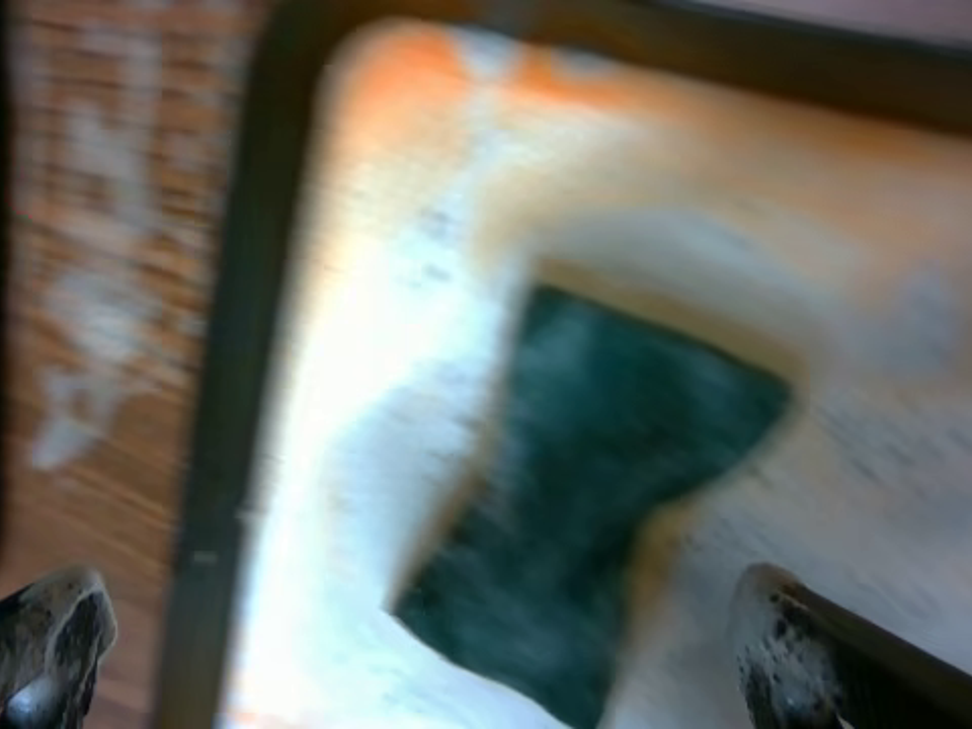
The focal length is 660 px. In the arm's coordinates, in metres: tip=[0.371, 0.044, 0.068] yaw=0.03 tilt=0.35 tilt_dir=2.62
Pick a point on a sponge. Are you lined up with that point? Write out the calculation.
Sponge: pixel (604, 497)
Where the gripper would land: (493, 454)
Gap right in the image: about 0.025 m
Gap up in the image: about -0.005 m
Image right, in the arm's axes = (cos(yaw), sin(yaw)) = (cos(0.03), sin(0.03)) = (1.000, 0.030)
Image up, in the arm's axes = (-sin(yaw), cos(yaw)) = (-0.030, 1.000)
Move = gap right * image right + gap up * image up = 0.025 * (1.000, 0.030) + (-0.005) * (-0.030, 1.000) = (0.025, -0.004) m
Target = tip + move = (0.371, 0.044) + (0.025, -0.004) = (0.396, 0.040) m
Distance to move = sqrt(0.025^2 + (-0.004)^2) = 0.025 m
Lined up (within 0.02 m)? 0.025 >= 0.02, so no
